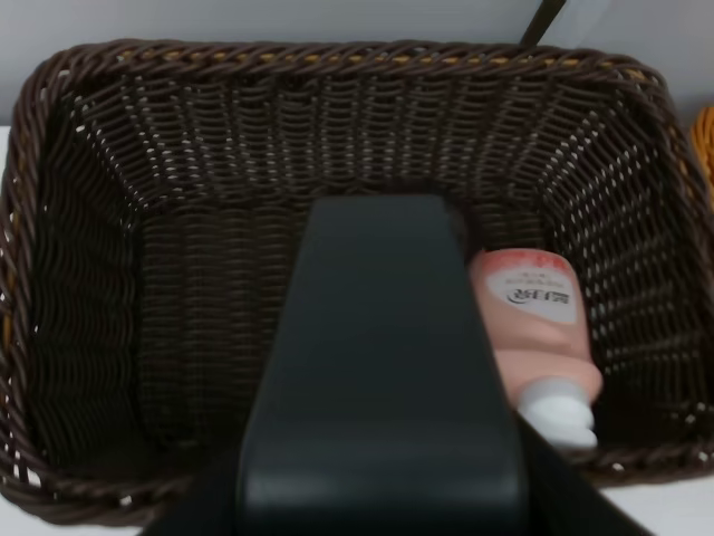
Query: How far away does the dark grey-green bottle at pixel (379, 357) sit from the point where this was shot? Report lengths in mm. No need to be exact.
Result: 95
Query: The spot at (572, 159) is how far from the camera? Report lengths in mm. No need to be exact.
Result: 359
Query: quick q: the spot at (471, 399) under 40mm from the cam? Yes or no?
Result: No
